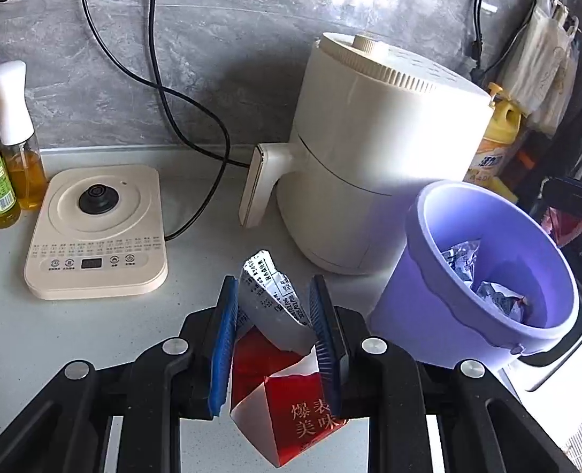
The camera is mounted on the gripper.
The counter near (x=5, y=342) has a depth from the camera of 9.1 in.
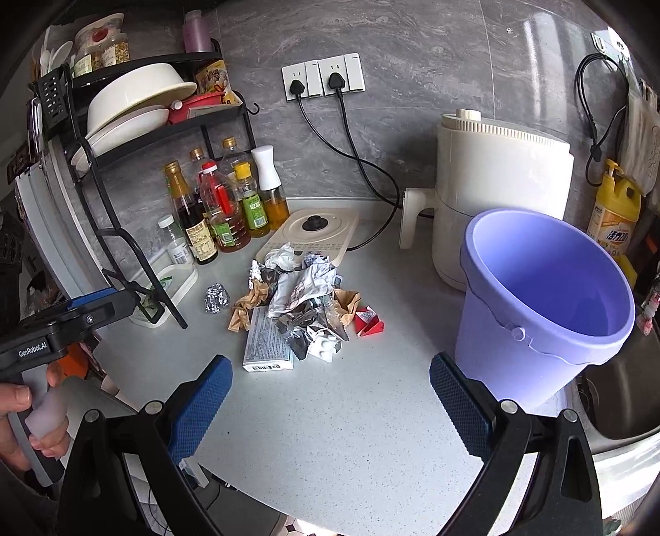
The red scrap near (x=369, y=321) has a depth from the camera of 13.7 in.
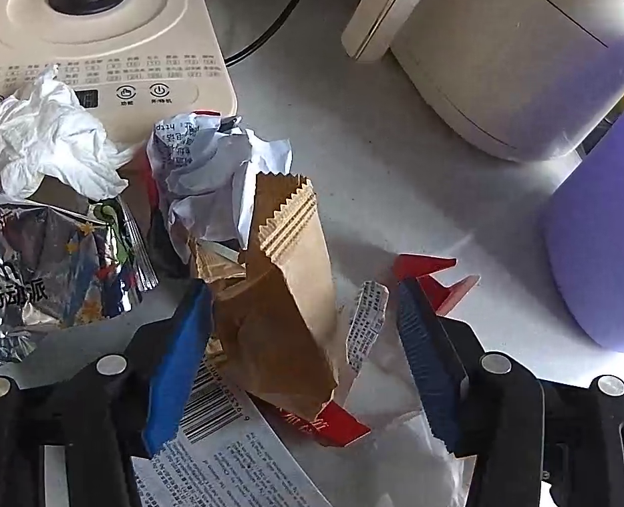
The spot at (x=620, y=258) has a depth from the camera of 8.0 in.
